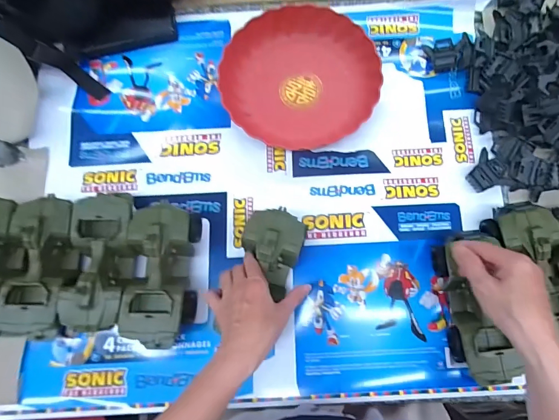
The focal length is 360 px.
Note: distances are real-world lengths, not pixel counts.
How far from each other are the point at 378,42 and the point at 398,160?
0.681 feet

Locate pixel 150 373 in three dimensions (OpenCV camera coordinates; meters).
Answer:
(-0.178, 0.228, 0.524)

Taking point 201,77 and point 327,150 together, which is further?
point 201,77

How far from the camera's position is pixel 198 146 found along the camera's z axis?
0.587m

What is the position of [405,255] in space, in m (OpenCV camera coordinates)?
(0.188, 0.067, 0.516)

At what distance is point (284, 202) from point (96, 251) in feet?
0.861

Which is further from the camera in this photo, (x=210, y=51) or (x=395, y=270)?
(x=210, y=51)

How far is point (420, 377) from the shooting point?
18.77 inches

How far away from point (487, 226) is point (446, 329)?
6.12 inches

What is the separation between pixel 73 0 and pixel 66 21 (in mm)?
37

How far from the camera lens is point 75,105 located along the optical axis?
623 mm

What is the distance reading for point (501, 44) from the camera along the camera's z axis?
544 millimetres

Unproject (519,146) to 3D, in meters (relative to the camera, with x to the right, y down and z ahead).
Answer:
(0.360, -0.095, 0.504)

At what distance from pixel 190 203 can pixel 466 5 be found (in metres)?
0.562

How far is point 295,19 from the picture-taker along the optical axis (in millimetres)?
577

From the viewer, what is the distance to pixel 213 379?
353 mm

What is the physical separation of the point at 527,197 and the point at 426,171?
158 millimetres

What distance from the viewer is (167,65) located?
0.628 meters

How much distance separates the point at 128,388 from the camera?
52.1 centimetres

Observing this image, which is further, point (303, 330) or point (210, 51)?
point (210, 51)

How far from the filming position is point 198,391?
0.345 meters
